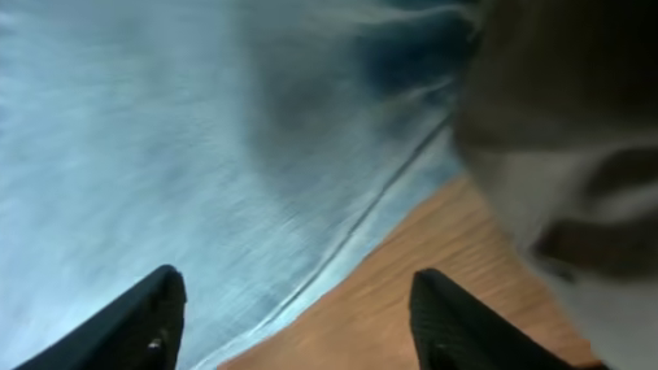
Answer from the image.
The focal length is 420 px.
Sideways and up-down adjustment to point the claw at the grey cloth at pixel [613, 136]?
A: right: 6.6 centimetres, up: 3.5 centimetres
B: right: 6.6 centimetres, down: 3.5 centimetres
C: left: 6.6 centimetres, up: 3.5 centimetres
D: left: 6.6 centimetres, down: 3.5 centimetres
A
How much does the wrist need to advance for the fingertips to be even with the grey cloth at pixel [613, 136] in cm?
0.7 centimetres.
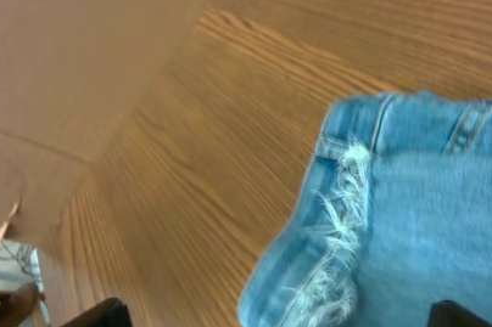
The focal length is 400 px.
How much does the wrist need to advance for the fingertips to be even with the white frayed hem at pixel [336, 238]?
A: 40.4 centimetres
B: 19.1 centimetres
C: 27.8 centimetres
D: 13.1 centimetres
D
